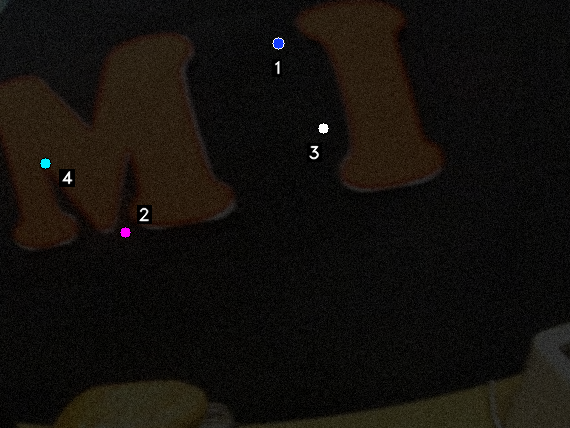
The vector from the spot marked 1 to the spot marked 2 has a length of 0.38 metres.
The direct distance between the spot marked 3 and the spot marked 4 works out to 0.41 metres.
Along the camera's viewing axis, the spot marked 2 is 0.60 metres out.
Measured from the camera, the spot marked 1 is 0.57 metres away.
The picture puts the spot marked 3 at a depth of 0.59 metres.
